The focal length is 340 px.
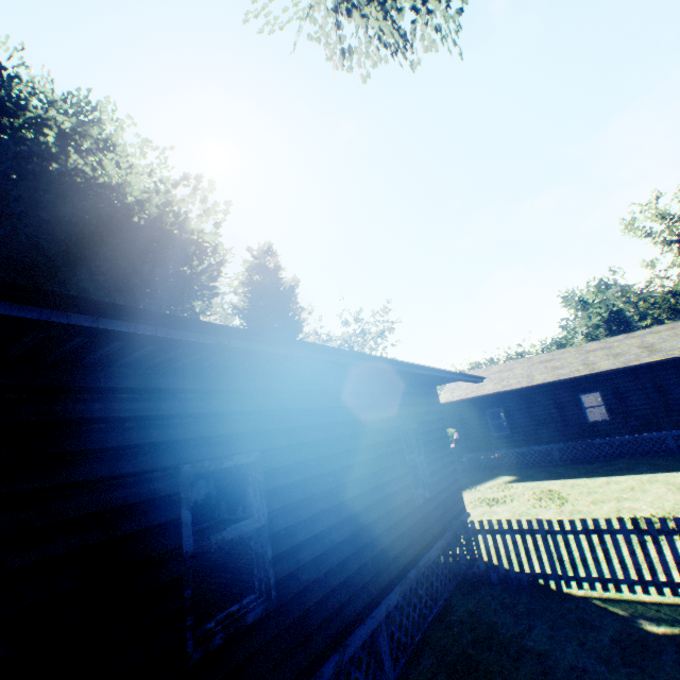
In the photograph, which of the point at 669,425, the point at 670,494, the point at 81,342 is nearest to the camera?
the point at 81,342

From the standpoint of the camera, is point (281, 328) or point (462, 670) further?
point (281, 328)

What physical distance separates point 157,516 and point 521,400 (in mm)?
21603

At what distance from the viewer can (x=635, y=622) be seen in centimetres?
537

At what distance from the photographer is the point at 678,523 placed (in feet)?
19.0

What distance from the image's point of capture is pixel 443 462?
8.85 metres

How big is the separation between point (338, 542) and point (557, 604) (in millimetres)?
4675

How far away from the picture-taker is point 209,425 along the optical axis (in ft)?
11.9

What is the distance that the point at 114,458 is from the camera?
283 cm

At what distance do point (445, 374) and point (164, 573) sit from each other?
18.6 ft

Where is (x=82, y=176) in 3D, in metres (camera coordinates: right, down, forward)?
(-9.56, -6.05, 12.61)

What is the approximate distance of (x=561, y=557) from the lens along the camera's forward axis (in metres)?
6.62

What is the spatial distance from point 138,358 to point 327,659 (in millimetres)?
4097

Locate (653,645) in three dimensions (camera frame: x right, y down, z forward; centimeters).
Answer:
(446, 434, 483)

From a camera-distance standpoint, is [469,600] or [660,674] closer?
[660,674]

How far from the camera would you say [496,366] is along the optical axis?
2573 centimetres

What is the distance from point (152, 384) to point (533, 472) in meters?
20.3

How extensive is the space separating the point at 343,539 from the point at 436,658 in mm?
2644

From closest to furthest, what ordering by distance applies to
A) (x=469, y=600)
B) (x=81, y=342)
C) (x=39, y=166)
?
1. (x=81, y=342)
2. (x=469, y=600)
3. (x=39, y=166)

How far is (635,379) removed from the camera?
58.0 ft

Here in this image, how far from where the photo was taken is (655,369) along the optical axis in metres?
17.3

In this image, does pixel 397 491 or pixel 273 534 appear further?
pixel 397 491

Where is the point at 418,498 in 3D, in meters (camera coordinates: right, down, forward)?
(1.65, 3.35, 7.18)
